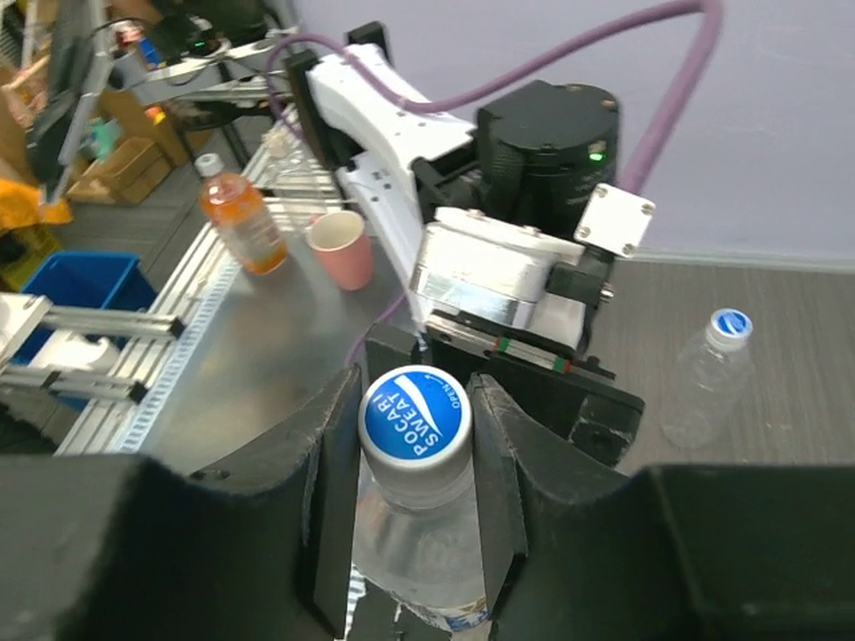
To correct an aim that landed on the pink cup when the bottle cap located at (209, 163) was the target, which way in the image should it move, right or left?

left

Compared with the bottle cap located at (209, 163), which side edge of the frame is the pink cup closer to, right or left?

right

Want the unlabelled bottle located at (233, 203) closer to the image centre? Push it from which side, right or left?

left

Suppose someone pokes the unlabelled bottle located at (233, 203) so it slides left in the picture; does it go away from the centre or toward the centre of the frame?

away from the centre

